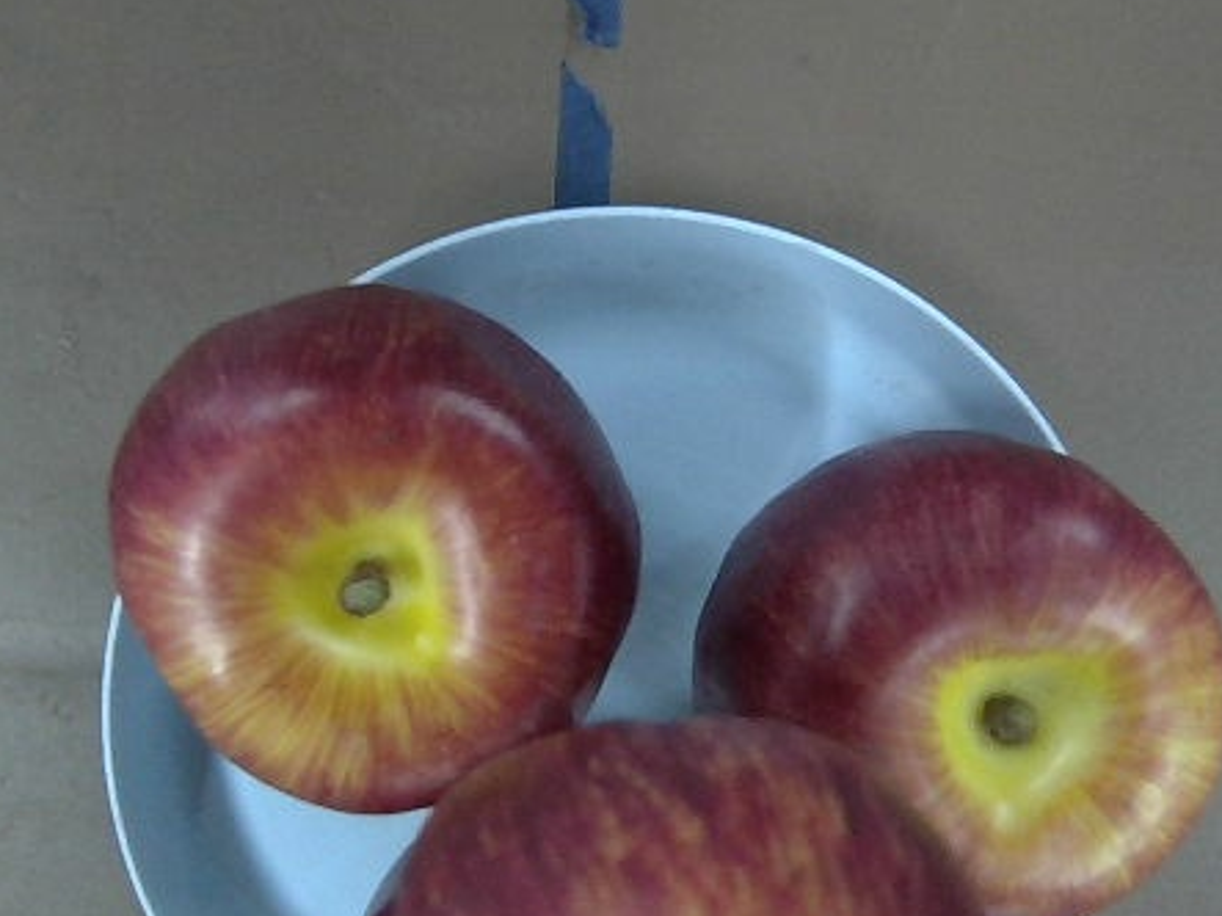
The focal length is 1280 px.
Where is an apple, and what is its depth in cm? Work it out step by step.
Pixel: (953, 602)
Endpoints: (776, 497), (1196, 819)
Size in pixels = √((1196 − 776)² + (819 − 497)²) = 529 px
True size ≈ 7.4 cm
Distance = focal length × true size / size in pixels = 1280 × 7.4 / 529 = 17.9 cm
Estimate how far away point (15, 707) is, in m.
0.246
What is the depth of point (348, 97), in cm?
23.2
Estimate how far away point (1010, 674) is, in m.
0.176
